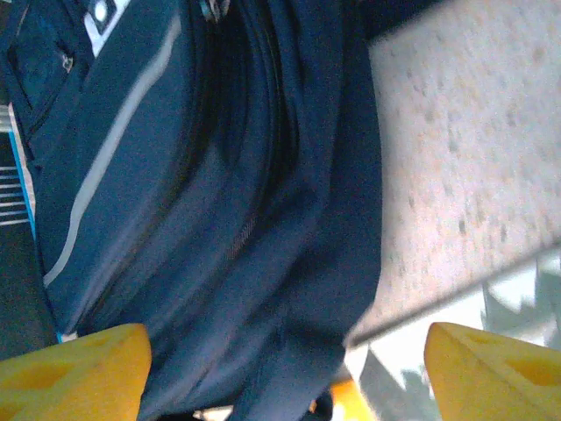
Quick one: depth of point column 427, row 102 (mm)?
156 mm
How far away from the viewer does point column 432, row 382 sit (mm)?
91 mm
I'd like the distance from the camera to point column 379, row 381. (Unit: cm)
19.1 cm
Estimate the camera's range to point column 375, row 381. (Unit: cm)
19.3 cm
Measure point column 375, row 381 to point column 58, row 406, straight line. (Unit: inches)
6.8 in
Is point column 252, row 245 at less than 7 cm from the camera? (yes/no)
no
